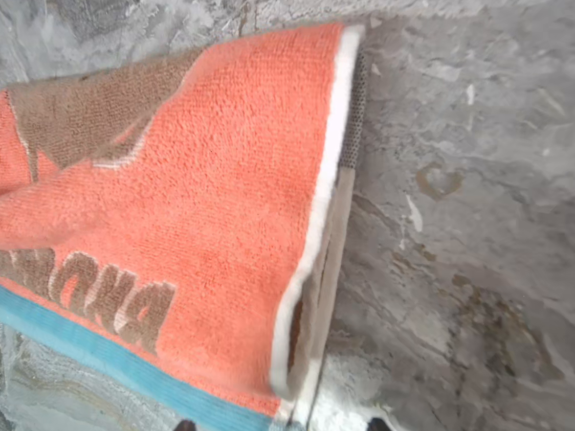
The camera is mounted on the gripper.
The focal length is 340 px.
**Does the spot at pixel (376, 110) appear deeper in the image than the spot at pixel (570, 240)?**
Yes.

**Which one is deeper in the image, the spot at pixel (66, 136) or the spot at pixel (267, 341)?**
spot at pixel (66, 136)

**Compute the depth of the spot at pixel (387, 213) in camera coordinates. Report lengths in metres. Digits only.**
0.130

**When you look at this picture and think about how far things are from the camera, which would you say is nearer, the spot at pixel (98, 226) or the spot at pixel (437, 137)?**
spot at pixel (437, 137)

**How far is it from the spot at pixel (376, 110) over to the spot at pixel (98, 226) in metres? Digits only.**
0.125

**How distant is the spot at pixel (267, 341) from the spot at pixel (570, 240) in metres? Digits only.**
0.100

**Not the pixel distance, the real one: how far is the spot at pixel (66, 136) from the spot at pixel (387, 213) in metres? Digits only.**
0.161

